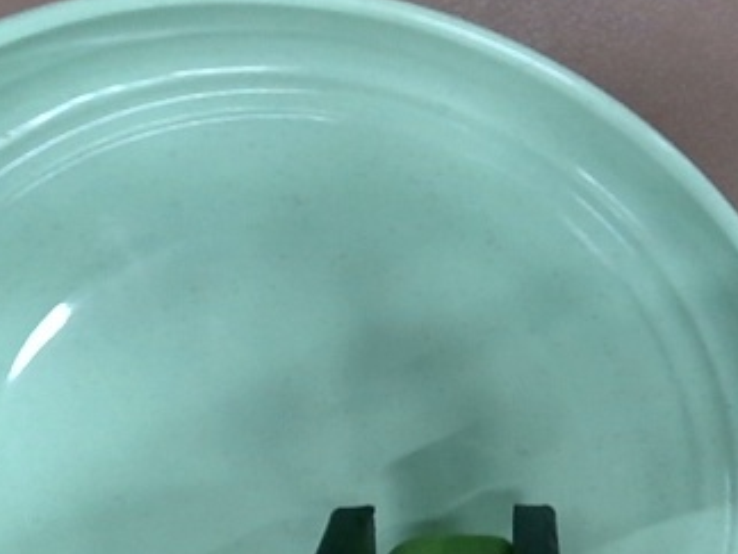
Camera-wise, the spot at pixel (87, 438) or the spot at pixel (112, 76), which is closer? Tell me briefly. Closer: the spot at pixel (112, 76)
the depth at the spot at pixel (62, 336), in cm? Tell me briefly. Roughly 17.2 cm.
Tell me the distance from the camera to the spot at pixel (117, 151). (Unit: cm) Tell me briefly. It's about 16.0 cm away.
Which one is less deep in the scene, the spot at pixel (413, 491) or the spot at pixel (456, 126)? Tell me briefly. Going with the spot at pixel (456, 126).
what depth is the spot at pixel (531, 400) at
(Unit: cm) Tell me briefly. Depth: 16.5 cm.
